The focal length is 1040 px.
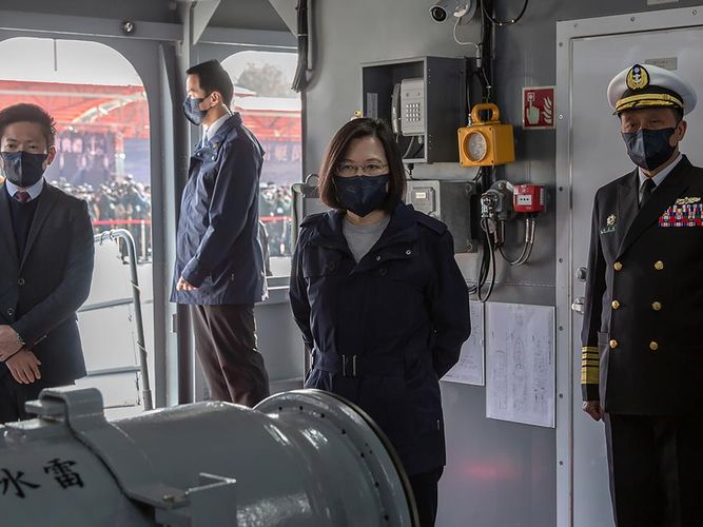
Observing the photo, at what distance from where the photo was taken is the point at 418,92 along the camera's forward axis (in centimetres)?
436

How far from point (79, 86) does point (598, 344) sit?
342 cm

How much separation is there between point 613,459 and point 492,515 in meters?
1.19

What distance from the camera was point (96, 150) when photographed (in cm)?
583

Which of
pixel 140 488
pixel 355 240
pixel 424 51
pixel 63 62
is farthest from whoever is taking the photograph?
pixel 63 62

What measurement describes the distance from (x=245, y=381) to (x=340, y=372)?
210 cm

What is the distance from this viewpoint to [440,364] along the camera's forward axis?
3.03 m

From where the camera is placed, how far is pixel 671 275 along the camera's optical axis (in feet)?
10.5

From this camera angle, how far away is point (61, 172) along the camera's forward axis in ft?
18.7

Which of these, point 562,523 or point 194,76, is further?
point 194,76

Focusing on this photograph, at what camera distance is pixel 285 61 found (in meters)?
6.27

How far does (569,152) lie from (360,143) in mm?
1313

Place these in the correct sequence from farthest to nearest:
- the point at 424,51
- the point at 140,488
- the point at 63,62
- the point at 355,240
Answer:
the point at 63,62 > the point at 424,51 > the point at 355,240 > the point at 140,488

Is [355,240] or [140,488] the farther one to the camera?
[355,240]

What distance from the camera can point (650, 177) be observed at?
3305 mm

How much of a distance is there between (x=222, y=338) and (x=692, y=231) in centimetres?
244

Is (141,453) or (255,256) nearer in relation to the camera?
(141,453)

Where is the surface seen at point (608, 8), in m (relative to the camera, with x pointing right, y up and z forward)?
(0.96, 0.95, 3.91)

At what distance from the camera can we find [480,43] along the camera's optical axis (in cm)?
429

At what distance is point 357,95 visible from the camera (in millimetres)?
4910

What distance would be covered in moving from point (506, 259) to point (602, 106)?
0.73 meters

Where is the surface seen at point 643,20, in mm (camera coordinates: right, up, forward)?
(1064, 885, 3804)

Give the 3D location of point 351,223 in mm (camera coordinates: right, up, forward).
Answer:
(0, 117, 3090)
